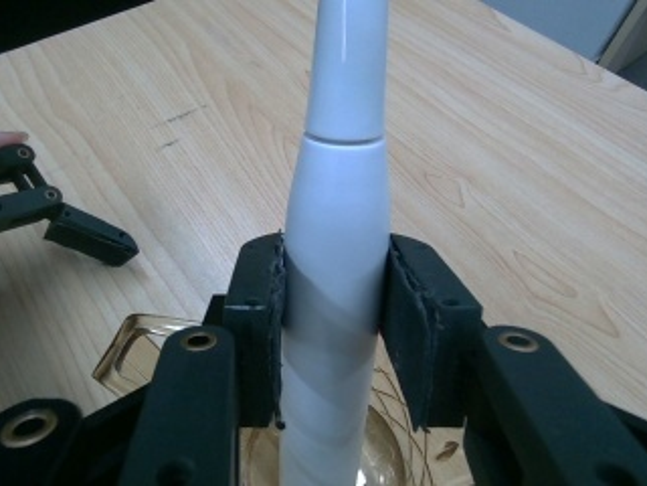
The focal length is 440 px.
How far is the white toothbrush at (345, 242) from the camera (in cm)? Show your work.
Actual size ≈ 2.1 cm
Edges: (283, 241), (386, 244)
Apparent size = sqrt((386 - 283)^2 + (244 - 241)^2) = 103 px
Distance from the camera = focal length * actual size / apparent size = 440 * 2.1 / 103 = 9.0 cm
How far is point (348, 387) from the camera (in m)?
0.098
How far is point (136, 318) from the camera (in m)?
0.221
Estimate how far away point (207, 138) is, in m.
0.286
